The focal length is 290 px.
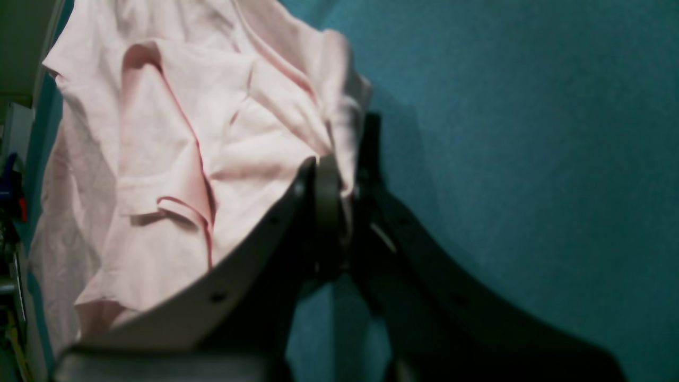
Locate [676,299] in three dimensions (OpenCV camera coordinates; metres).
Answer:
(0.086, 0.028, 0.072)

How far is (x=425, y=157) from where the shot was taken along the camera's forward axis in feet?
0.362

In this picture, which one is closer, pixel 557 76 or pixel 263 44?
pixel 557 76

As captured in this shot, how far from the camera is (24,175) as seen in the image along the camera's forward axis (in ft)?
1.877

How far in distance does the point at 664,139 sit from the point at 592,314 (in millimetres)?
51

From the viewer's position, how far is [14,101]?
0.579 m

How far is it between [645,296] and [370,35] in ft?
0.419

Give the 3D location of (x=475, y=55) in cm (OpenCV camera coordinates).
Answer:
(4.7, -4.7, 10.1)

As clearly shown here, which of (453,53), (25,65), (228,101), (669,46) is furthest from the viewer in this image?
(25,65)

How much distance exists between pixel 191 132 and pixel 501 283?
0.171 meters

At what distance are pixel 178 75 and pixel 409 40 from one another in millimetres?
136

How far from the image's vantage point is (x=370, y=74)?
0.409 ft

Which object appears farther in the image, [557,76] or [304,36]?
[304,36]

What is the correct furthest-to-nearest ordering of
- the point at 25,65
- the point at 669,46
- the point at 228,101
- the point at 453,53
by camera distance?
the point at 25,65
the point at 228,101
the point at 453,53
the point at 669,46

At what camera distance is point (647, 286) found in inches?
2.97

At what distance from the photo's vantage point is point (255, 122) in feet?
0.468

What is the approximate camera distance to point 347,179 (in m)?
0.100

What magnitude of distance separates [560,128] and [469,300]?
6.5 centimetres

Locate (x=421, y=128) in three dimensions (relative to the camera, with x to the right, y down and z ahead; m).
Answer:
(0.031, -0.024, 0.111)

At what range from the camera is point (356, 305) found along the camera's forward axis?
125 millimetres

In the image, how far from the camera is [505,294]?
9.4 centimetres

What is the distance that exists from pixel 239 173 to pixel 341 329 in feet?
0.293

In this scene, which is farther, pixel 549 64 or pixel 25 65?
pixel 25 65
